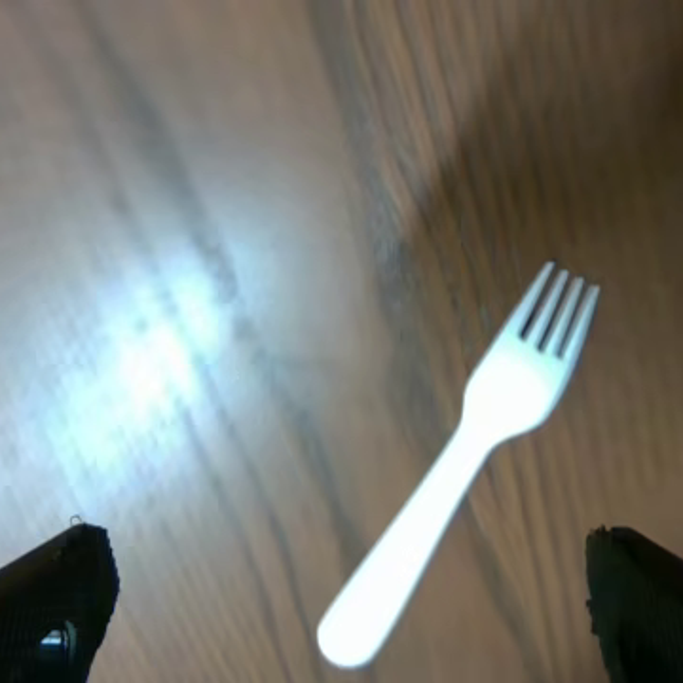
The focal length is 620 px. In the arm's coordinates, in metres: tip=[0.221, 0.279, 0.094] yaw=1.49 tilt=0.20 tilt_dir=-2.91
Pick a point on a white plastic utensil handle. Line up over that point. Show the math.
White plastic utensil handle: at (370, 600)
Where the gripper would land: (362, 361)
Error right in the picture ~ 0.004 m
Error up in the picture ~ -0.089 m
Picture right, in the arm's axes = (cos(yaw), sin(yaw)) = (cos(1.49), sin(1.49)) = (0.081, 0.997)
Picture up, in the arm's axes = (-sin(yaw), cos(yaw)) = (-0.997, 0.081)
Move = error right * picture right + error up * picture up = 0.004 * (0.081, 0.997) + (-0.089) * (-0.997, 0.081) = (0.089, -0.003) m
New position = tip + move = (0.221, 0.279) + (0.089, -0.003) = (0.310, 0.276) m
Distance to move = sqrt(0.089**2 + (-0.003)**2) = 0.089 m
Lined up before moving (within 0.02 m)? 0.089 >= 0.02, so no
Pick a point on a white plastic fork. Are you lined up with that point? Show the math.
White plastic fork: at (522, 370)
Where the gripper would land: (362, 361)
Error right in the picture ~ 0.047 m
Error up in the picture ~ 0.002 m
Picture right, in the arm's axes = (cos(yaw), sin(yaw)) = (cos(1.49), sin(1.49)) = (0.081, 0.997)
Picture up, in the arm's axes = (-sin(yaw), cos(yaw)) = (-0.997, 0.081)
Move = error right * picture right + error up * picture up = 0.047 * (0.081, 0.997) + 0.002 * (-0.997, 0.081) = (0.002, 0.047) m
New position = tip + move = (0.221, 0.279) + (0.002, 0.047) = (0.223, 0.326) m
Distance to move = sqrt(0.002**2 + 0.047**2) = 0.047 m
Lined up (within 0.02 m)? 0.047 >= 0.02, so no
